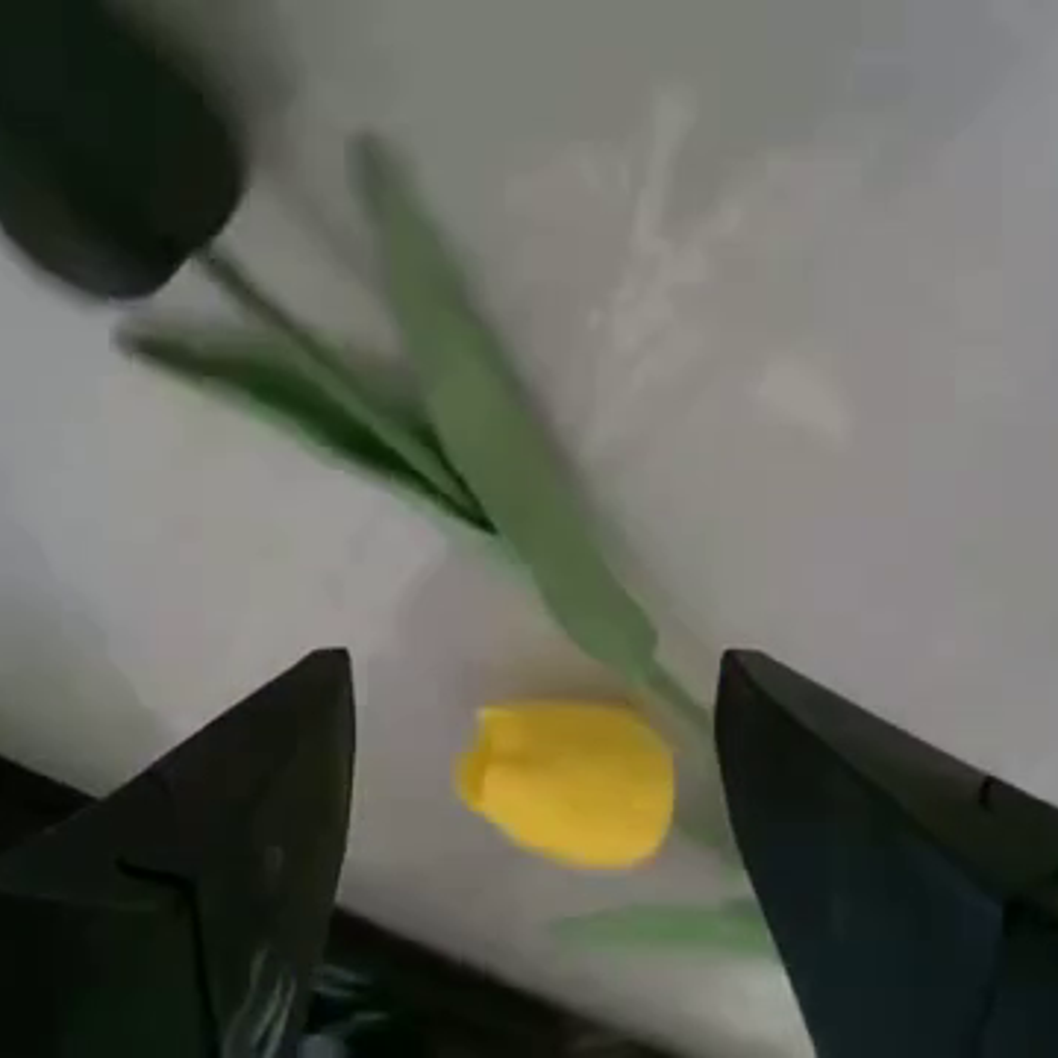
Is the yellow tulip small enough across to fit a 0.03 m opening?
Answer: no
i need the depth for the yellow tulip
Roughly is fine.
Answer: 0.21 m
